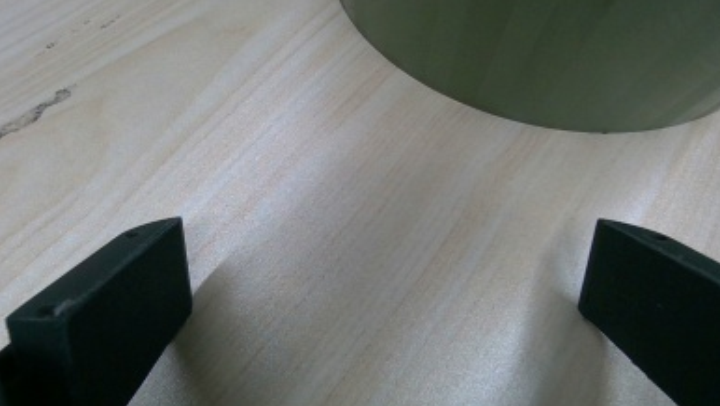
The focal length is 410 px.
If you stretched a string from the spot at (x=327, y=362) straight to the spot at (x=204, y=92), how long would it be? Measure in cm.

About 9.1 cm.

If you stretched a string from the spot at (x=648, y=164) straight to the spot at (x=666, y=116), how long would it be? Measure in cm.

About 1.5 cm.

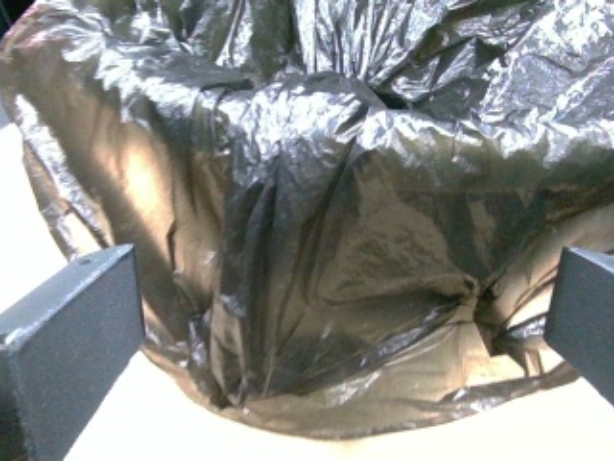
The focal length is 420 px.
If you stretched a string from the spot at (x=474, y=419) straight to the spot at (x=574, y=442), how long would it be? Measure in cm.

About 5.4 cm.

If you stretched a string from the spot at (x=98, y=275) straight to the spot at (x=48, y=239), how long would it be? Measure in cm.

About 32.0 cm.

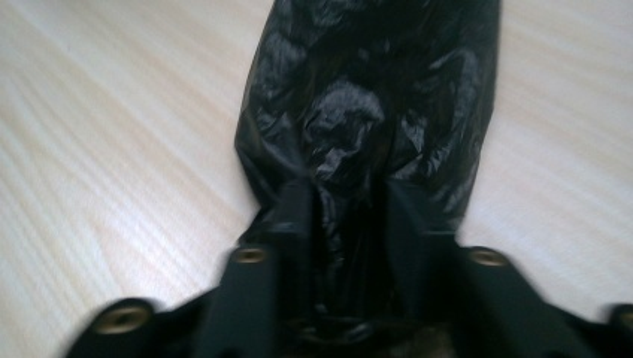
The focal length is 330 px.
If you stretched a string from the spot at (x=509, y=179) straight to the spot at (x=156, y=194), how long would it be? Measure in cm.

About 14.9 cm.

If you stretched a string from the spot at (x=460, y=296) straight to the spot at (x=215, y=127), how long would it be? Measure in cm.

About 12.3 cm.

